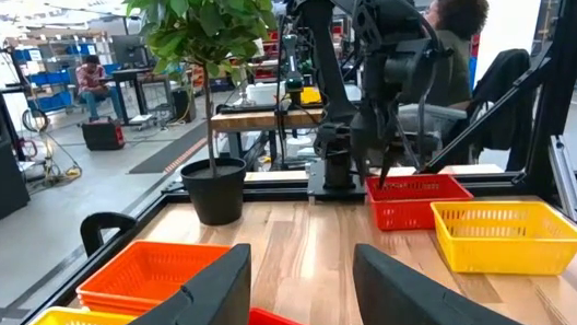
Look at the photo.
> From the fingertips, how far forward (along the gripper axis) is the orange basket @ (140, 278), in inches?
11.9 in.
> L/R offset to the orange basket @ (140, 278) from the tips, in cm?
Probably 18.8 cm to the left.
